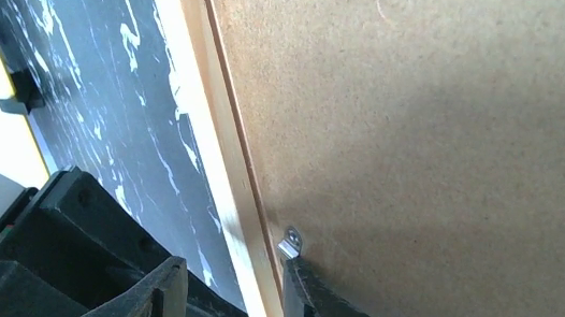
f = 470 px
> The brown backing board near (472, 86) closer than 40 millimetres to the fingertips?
nope
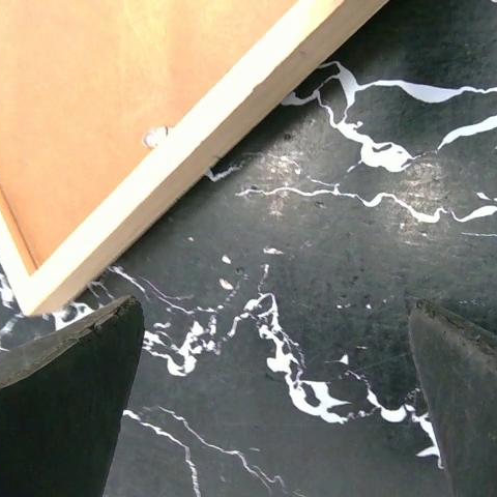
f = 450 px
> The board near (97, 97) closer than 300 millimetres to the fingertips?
yep
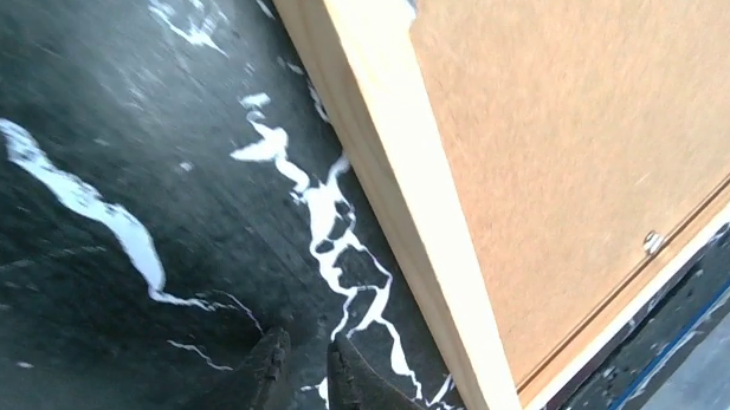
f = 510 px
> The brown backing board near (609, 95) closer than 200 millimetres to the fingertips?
yep
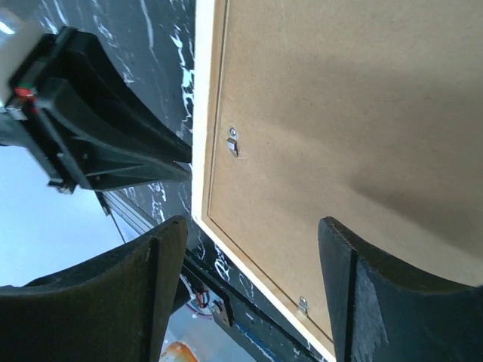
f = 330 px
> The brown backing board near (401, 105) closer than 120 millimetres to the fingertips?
yep
